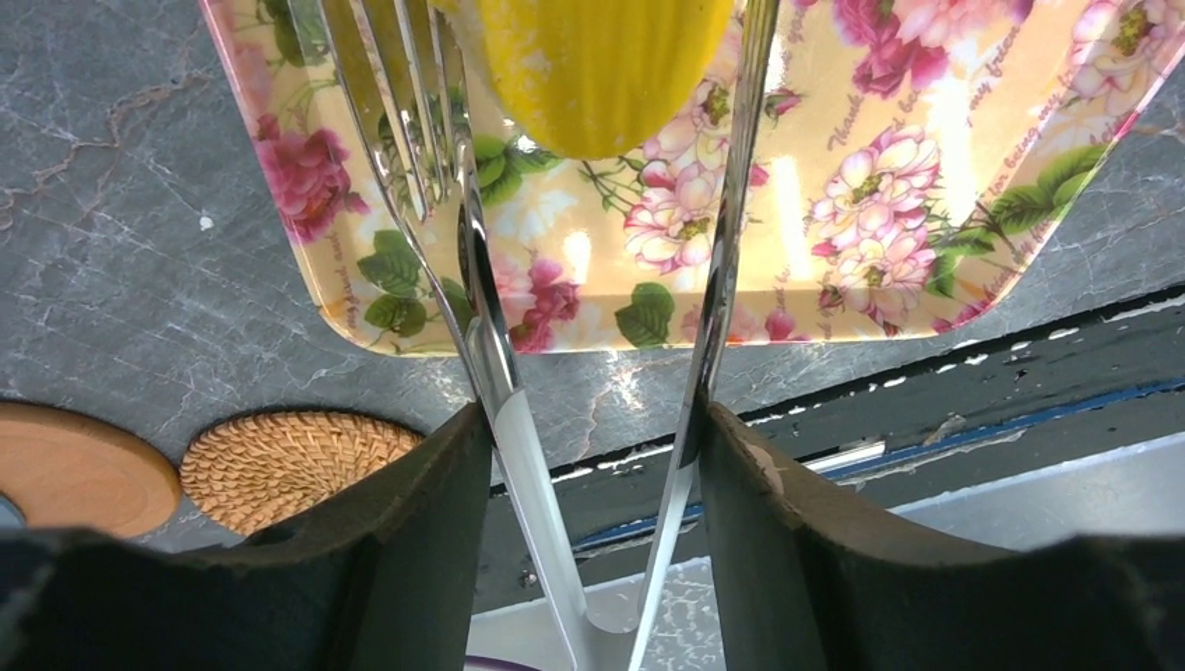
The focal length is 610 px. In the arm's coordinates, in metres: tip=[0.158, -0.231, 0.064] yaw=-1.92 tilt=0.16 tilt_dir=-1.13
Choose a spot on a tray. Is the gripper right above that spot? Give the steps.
Tray: pixel (952, 108)
Spot straight below the gripper: (575, 278)
Gap right in the image ≈ 0.101 m
Gap up in the image ≈ 0.051 m
Image right, in the arm's axes = (cos(yaw), sin(yaw)) = (cos(-1.92), sin(-1.92)) = (-0.342, -0.940)
Image up, in the arm's axes = (-sin(yaw), cos(yaw)) = (0.940, -0.342)
Move = gap right · image right + gap up · image up = 0.101 · (-0.342, -0.940) + 0.051 · (0.940, -0.342) = (0.013, -0.112) m
Goal = tip + move = (0.158, -0.231) + (0.013, -0.112) = (0.171, -0.343) m
Distance to move = √(0.013² + (-0.112)²) = 0.113 m
Lined up (within 0.02 m)? 0.113 ≥ 0.02, so no
